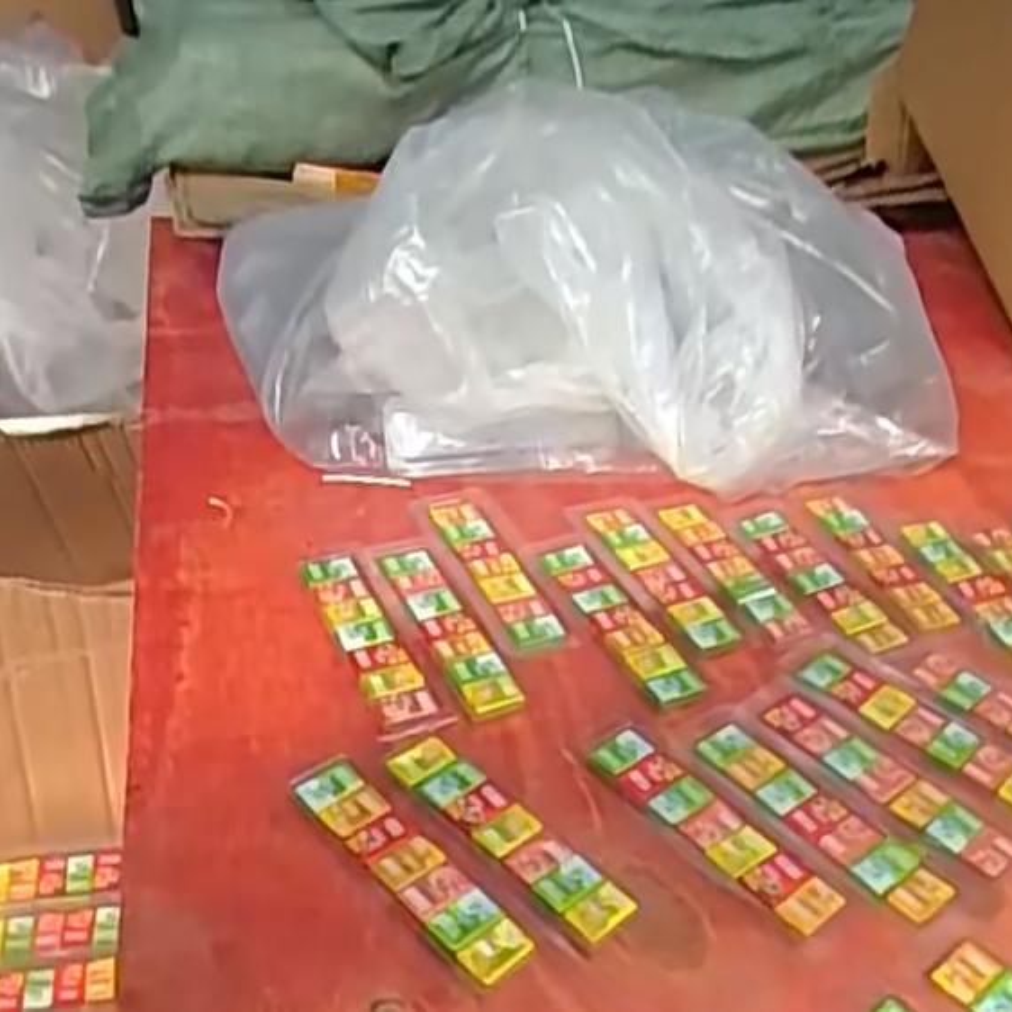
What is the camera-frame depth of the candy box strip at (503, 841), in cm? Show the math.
Opposite edges: (405, 746), (615, 929)
Physical span across the line of sight ≈ 11.0 cm
Span in the image = √((615 − 405)² + (929 − 746)²) = 279 px
Focal length ≈ 1250 px
Distance from the camera = focal length × physical span ÷ span in the image = 1250 × 11.0 ÷ 279 = 49.3 cm
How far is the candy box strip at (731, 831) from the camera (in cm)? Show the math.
Opposite edges: (602, 739), (828, 921)
Physical span across the line of sight ≈ 11.7 cm
Span in the image = √((828 − 602)² + (921 − 739)²) = 290 px
Distance from the camera = focal length × physical span ÷ span in the image = 1250 × 11.7 ÷ 290 = 50.4 cm
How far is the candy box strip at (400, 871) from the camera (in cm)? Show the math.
Opposite edges: (311, 770), (512, 971)
Physical span across the line of sight ≈ 10.9 cm
Span in the image = √((512 − 311)² + (971 − 770)²) = 284 px
Distance from the camera = focal length × physical span ÷ span in the image = 1250 × 10.9 ÷ 284 = 48.0 cm
